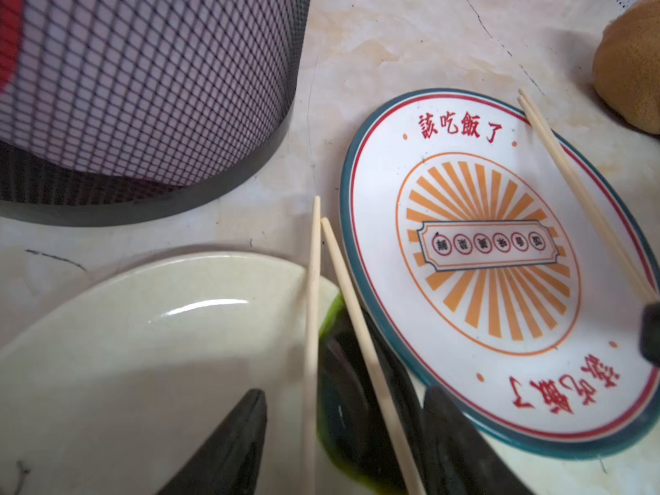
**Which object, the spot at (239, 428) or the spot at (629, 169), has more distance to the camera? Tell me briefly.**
I think the spot at (629, 169).

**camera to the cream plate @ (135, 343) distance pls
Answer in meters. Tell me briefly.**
Estimated at 0.107 metres.

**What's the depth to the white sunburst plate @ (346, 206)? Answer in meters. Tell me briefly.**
Around 0.132 metres.

